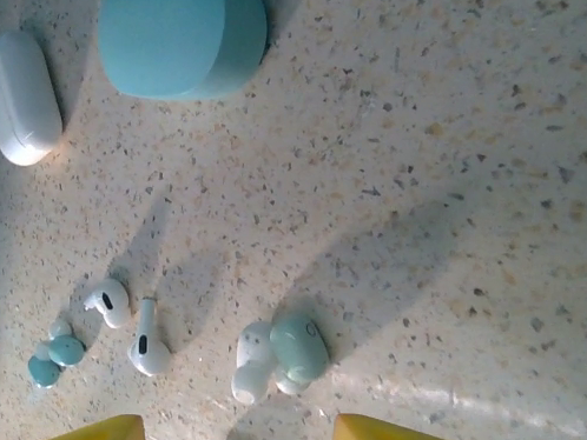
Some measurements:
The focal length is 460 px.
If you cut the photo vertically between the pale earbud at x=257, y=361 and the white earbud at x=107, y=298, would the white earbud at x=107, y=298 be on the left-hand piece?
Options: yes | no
yes
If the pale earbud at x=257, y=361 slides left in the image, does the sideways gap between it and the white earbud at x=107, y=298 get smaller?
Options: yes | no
yes
